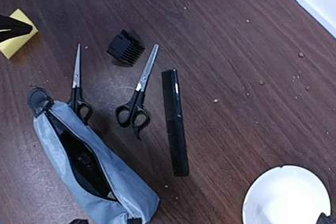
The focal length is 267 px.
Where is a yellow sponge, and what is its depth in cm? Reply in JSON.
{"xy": [14, 47], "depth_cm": 43.1}
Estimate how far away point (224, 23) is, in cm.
48.6
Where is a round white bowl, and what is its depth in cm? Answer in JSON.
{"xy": [286, 210], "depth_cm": 34.0}
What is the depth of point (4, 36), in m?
0.29
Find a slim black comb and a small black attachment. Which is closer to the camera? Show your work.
Slim black comb: at (174, 121), depth ≈ 39.9 cm
Small black attachment: at (126, 47), depth ≈ 44.2 cm
Compare the depths: 39.9 < 44.2
Closer: slim black comb
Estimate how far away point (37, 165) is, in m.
0.36
